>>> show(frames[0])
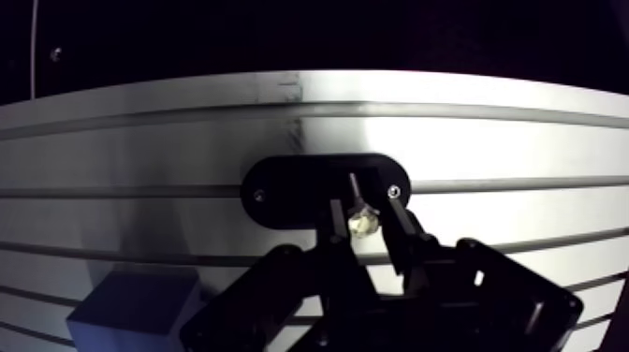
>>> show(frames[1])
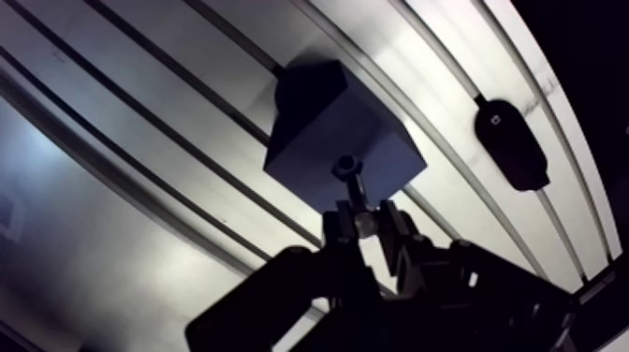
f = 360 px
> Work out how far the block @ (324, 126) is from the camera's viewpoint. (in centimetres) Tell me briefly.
Estimated at 20.7 cm.
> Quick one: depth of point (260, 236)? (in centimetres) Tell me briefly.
34.2 cm from the camera.
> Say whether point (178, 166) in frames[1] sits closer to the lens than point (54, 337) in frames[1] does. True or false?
true
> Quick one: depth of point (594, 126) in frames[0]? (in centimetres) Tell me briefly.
The camera is 21.1 cm from point (594, 126) in frames[0].
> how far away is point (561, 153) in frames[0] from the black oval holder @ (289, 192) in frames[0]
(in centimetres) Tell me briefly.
Looks like 20.2 cm.
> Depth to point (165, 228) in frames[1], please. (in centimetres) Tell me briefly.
I'd say 32.7 cm.
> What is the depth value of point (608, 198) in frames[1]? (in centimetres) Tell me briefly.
Point (608, 198) in frames[1] sits about 31.3 cm away.
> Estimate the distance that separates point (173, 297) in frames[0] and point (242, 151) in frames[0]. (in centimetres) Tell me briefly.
About 10.6 cm.
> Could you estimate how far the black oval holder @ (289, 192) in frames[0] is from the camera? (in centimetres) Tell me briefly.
Estimated at 21.6 cm.
